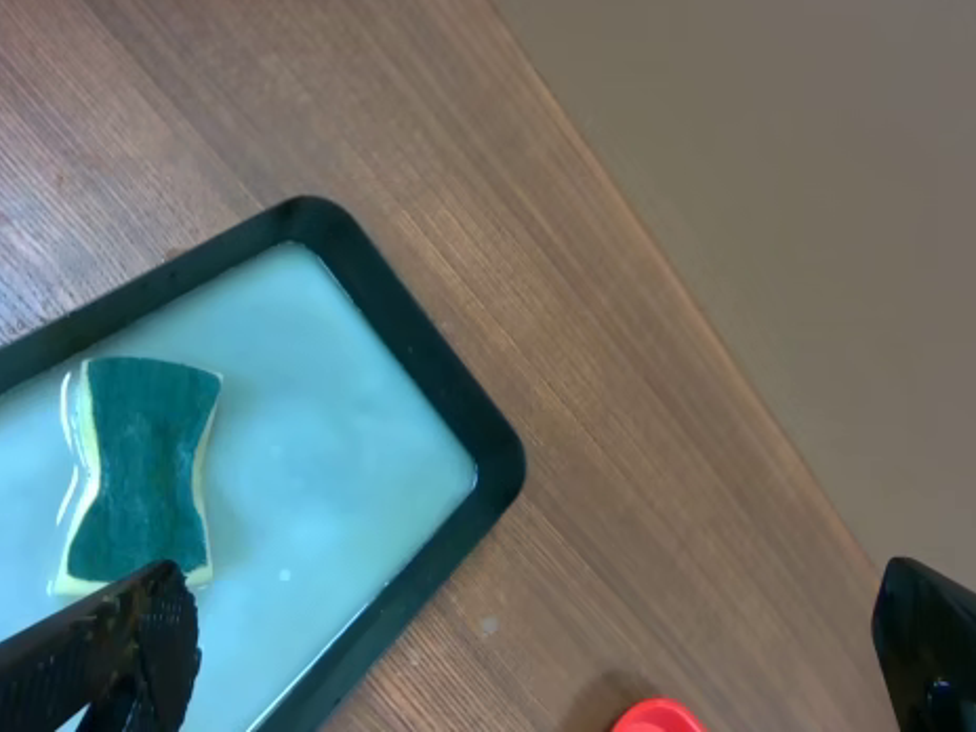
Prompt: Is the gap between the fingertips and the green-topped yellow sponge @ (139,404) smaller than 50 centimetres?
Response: Yes

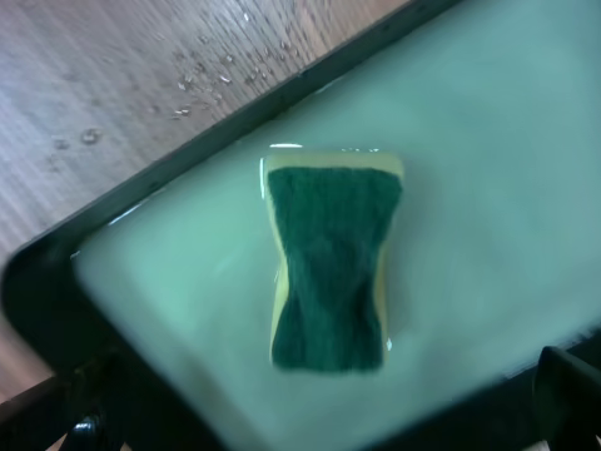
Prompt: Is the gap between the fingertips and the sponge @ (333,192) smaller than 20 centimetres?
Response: Yes

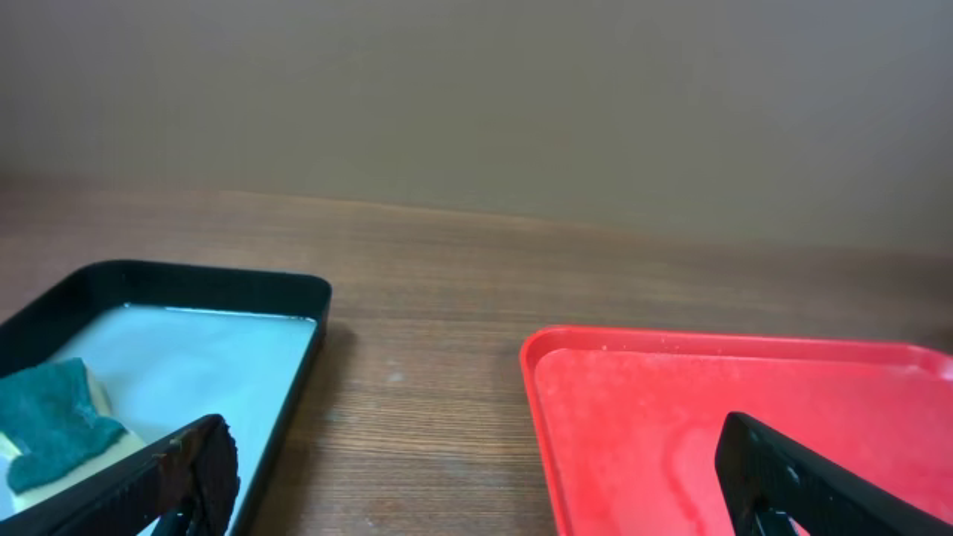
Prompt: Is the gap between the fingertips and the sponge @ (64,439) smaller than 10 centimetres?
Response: No

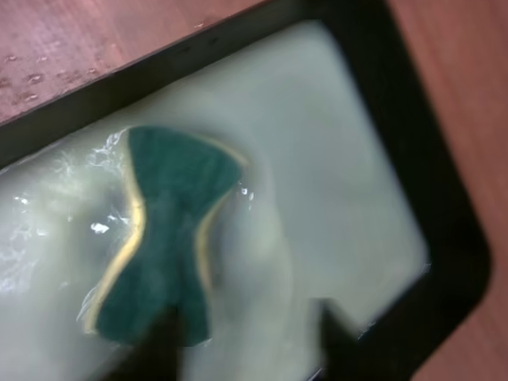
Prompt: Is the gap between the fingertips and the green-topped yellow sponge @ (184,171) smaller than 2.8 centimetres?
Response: No

